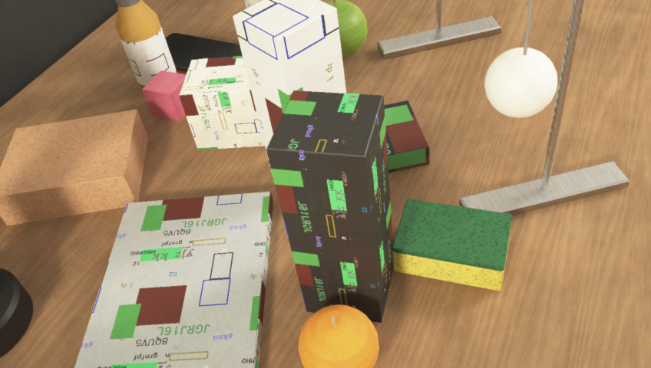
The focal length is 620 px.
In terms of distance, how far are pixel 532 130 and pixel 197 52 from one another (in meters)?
0.46

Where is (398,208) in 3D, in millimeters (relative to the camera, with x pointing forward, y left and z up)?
(618, -73, -24)

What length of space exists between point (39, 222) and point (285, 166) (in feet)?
1.24

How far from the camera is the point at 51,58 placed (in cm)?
96.7

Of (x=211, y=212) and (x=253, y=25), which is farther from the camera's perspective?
(x=211, y=212)

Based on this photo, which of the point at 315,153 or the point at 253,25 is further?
the point at 253,25

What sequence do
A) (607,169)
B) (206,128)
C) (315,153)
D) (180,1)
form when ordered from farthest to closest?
(180,1)
(206,128)
(607,169)
(315,153)

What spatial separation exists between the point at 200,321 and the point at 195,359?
0.120ft

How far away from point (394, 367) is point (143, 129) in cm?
41.7

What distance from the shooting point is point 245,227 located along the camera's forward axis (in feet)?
1.99

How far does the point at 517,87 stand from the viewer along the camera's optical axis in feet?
1.86

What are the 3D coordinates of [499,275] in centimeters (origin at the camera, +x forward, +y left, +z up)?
(51.9, -14.6, -7.7)

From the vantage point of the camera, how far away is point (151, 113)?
0.78m

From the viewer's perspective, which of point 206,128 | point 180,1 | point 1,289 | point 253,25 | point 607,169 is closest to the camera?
point 253,25

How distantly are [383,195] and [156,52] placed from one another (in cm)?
42.9

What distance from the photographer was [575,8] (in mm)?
460

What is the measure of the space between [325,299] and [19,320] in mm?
276

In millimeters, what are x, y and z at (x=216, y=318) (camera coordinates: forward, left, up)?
(534, 94, -116)

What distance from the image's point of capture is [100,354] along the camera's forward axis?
1.711 ft

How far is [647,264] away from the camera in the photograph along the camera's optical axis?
53.7cm

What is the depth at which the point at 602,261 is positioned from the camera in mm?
545

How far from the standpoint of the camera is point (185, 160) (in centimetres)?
70.9

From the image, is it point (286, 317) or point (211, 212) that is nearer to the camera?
point (286, 317)
